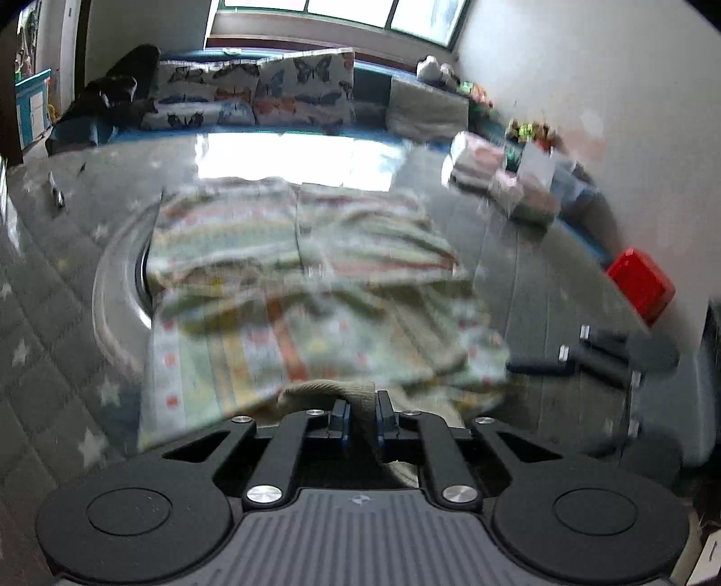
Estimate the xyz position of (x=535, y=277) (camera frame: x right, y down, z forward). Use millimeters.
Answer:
(239, -55, 420)

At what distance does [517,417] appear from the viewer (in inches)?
10.10

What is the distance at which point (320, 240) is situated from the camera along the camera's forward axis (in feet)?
1.148

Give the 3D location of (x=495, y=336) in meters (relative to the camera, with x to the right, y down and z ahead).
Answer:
(0.127, 0.018, 0.304)

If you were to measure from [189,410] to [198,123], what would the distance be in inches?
64.71

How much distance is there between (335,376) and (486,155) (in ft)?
2.087

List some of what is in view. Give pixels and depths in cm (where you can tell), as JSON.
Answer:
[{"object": "patterned garment", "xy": [289, 280], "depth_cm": 28.3}, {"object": "round raised disc", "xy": [113, 289], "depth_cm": 23.8}, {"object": "glossy grey table", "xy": [68, 280]}, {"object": "red box", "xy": [640, 284], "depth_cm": 110.7}]

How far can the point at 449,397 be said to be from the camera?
0.784ft

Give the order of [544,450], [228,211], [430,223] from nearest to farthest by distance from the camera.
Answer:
[544,450], [228,211], [430,223]

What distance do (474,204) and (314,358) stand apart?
17.06 inches

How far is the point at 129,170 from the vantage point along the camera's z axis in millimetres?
368

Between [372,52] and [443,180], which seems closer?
[443,180]

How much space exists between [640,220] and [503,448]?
6.515ft

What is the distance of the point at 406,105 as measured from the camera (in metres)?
1.809

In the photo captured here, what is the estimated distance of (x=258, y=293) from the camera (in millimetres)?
259

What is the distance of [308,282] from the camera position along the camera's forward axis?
285mm

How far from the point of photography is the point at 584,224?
1.638m

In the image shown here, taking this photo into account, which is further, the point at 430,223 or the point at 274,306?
the point at 430,223
